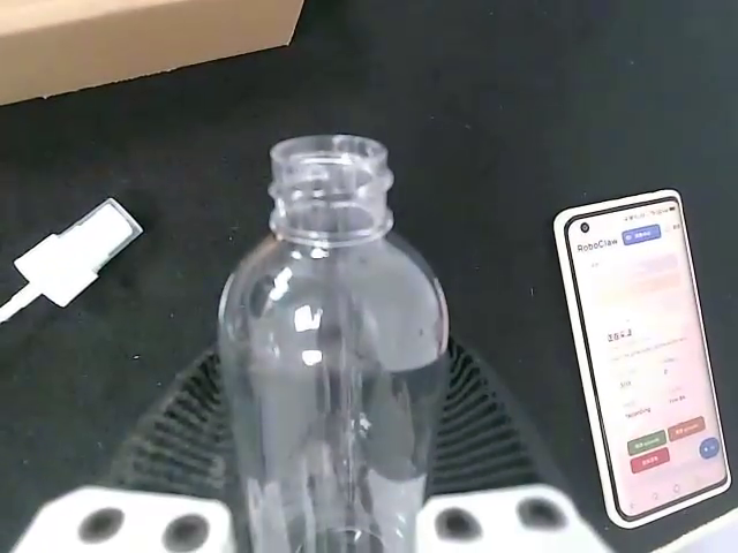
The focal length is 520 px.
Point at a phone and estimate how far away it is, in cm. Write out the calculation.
Position in the image: (640, 347)
Endpoints: (614, 200), (673, 511)
Span in the image = sqrt((673 - 614)^2 + (511 - 200)^2) = 317 px
Real span: about 16.6 cm
Depth = focal length * real span / span in the image = 520 * 16.6 / 317 = 27.2 cm
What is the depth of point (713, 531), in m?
0.279
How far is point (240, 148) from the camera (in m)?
0.224
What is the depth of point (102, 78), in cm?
20.4
